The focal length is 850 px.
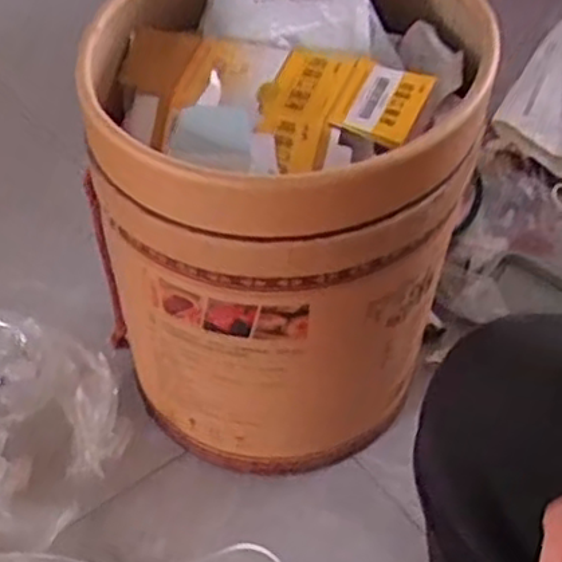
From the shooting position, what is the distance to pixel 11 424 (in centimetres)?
85.9

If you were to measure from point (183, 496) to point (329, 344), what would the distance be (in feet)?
0.838

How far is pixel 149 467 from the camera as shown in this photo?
88.9 centimetres

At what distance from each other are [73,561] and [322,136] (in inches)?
18.62

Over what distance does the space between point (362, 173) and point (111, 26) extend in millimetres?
283

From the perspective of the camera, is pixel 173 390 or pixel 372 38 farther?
pixel 173 390

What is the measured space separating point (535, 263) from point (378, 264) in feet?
1.521

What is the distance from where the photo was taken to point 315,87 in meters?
0.681

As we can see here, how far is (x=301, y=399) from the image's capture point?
77.5cm

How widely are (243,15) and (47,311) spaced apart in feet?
1.407

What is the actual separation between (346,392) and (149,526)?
244 mm

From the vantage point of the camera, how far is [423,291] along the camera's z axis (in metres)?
0.772

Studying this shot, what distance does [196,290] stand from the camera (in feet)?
2.216

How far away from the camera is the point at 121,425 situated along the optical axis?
0.886m

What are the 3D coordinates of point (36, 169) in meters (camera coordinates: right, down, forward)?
(-0.356, -0.161, 1.239)

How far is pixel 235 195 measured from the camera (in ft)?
1.922

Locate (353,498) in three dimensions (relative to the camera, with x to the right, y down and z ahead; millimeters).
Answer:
(75, 226, 879)

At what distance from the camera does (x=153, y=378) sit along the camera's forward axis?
0.841m

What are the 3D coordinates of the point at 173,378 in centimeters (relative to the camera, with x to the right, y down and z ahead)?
(-10.2, 9.3, 80.2)
